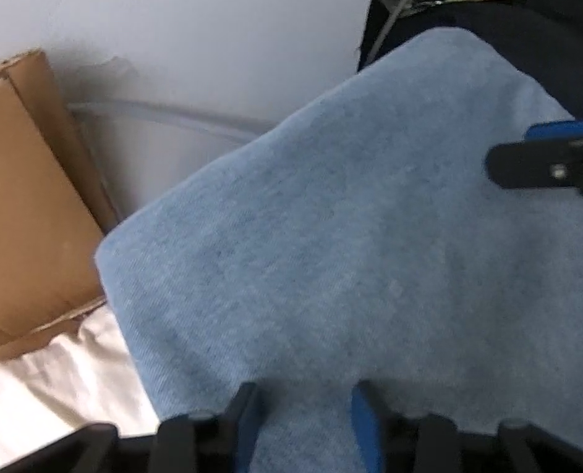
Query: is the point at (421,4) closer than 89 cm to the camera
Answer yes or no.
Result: Yes
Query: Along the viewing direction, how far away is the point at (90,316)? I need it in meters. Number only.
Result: 0.285
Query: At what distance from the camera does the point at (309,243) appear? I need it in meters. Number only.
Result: 0.171
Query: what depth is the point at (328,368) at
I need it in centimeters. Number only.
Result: 14.9
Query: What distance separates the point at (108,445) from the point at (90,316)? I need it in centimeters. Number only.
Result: 22.8
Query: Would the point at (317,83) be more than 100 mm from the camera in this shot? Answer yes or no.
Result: Yes
